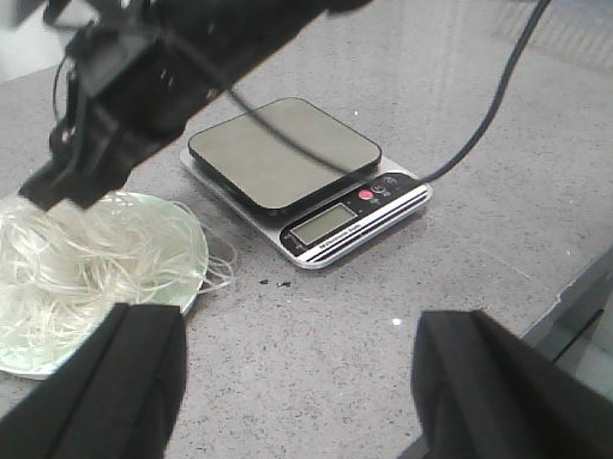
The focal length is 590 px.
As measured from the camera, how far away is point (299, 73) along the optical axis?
0.71 metres

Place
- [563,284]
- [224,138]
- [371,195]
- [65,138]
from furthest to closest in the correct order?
[224,138] > [371,195] > [563,284] > [65,138]

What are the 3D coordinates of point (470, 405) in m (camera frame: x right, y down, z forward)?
(0.024, 0.026, 0.088)

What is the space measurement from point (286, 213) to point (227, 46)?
0.20 m

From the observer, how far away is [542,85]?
26.61 inches

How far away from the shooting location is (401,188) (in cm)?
50.3

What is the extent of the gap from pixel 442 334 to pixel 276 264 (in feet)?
1.21

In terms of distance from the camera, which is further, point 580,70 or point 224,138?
point 580,70

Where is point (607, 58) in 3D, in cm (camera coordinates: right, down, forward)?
(37.0, -21.1, 72.4)

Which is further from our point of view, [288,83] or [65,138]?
[288,83]

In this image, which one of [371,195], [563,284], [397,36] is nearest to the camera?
[563,284]

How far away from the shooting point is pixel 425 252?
0.47 m

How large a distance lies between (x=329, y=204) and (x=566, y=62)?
418mm

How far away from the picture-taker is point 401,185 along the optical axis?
0.51 meters

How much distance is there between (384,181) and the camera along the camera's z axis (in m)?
0.51

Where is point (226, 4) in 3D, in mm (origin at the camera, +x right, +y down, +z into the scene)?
(-38, -108, 279)

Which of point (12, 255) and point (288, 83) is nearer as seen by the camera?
point (12, 255)

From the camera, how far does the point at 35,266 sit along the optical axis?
37.5 cm

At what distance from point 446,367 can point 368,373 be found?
30.6cm

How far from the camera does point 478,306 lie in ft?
1.42

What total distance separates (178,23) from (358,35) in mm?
552

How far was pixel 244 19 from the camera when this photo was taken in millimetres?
283

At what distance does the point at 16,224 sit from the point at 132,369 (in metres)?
0.33
